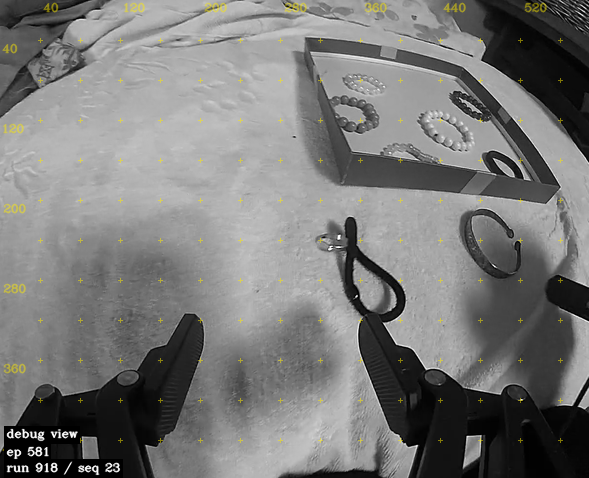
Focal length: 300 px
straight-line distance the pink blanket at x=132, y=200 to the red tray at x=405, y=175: 205 millimetres
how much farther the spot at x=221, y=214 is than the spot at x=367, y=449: 62 millimetres
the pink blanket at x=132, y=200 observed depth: 196 millimetres
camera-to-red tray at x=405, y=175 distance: 215 millimetres
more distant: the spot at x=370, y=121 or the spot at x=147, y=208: the spot at x=370, y=121
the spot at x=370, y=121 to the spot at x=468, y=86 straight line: 265 millimetres
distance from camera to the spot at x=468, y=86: 368 millimetres
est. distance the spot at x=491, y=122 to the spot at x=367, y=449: 411 millimetres
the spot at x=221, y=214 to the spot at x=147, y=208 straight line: 55 millimetres
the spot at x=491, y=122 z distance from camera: 327 millimetres
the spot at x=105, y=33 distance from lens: 383 millimetres
